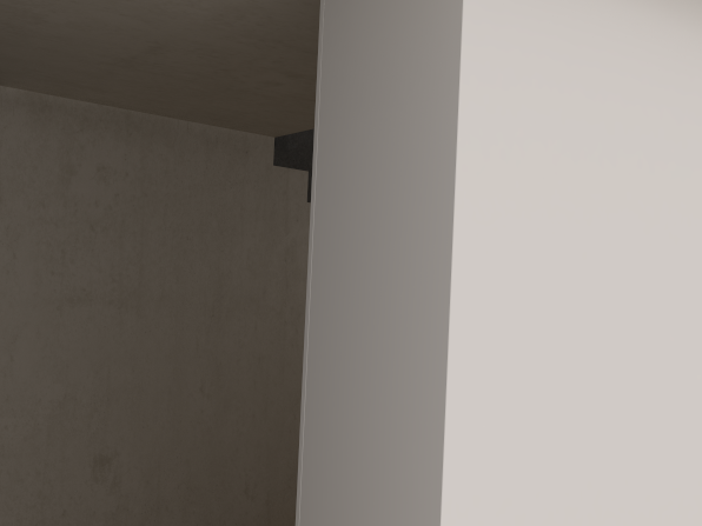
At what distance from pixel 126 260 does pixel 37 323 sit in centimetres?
58

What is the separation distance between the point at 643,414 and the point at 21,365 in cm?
307

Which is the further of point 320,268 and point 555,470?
point 320,268

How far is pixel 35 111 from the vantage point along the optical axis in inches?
199

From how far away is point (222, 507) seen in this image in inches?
222

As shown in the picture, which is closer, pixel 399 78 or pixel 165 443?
pixel 399 78

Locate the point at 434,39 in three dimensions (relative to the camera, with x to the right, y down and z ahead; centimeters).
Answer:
(21, -58, 274)

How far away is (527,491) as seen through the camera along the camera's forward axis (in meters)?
2.77

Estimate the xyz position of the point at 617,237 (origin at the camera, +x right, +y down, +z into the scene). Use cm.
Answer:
(76, -7, 304)

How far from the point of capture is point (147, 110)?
211 inches

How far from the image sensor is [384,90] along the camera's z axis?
288 centimetres

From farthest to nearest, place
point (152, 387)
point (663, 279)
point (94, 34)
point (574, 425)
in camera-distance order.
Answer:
point (152, 387), point (94, 34), point (663, 279), point (574, 425)

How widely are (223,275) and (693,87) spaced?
303 cm

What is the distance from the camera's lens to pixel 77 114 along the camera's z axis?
5.18 metres

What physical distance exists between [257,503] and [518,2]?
374 cm

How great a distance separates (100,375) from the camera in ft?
17.1

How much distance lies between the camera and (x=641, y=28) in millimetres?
3136

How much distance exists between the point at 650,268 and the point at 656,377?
32cm

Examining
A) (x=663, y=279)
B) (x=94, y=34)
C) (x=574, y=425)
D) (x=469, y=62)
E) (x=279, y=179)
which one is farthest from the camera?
(x=279, y=179)

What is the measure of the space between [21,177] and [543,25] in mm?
2998

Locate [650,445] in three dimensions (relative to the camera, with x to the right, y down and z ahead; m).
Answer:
(0.88, 0.54, 3.11)

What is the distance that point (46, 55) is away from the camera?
4375 millimetres

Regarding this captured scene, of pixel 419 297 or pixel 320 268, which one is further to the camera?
pixel 320 268
